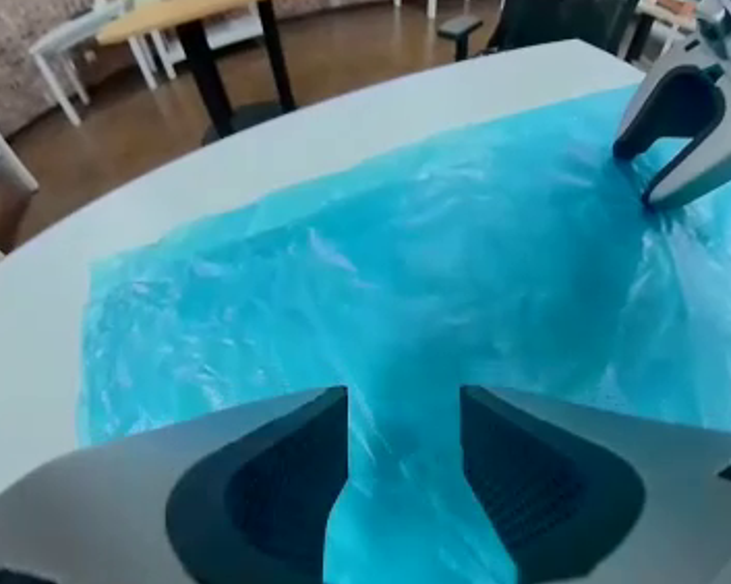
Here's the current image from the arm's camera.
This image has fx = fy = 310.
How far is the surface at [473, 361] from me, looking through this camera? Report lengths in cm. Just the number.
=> 14.1
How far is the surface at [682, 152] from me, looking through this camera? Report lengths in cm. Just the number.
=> 12.6
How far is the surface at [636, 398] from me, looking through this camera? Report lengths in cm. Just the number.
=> 12.1
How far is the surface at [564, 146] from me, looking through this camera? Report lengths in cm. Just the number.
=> 20.2
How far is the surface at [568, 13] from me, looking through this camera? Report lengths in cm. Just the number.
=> 63.0
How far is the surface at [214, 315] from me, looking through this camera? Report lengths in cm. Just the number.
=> 16.2
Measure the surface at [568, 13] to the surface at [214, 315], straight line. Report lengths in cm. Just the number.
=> 124.8
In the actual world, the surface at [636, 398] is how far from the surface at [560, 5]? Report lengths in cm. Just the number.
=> 119.5
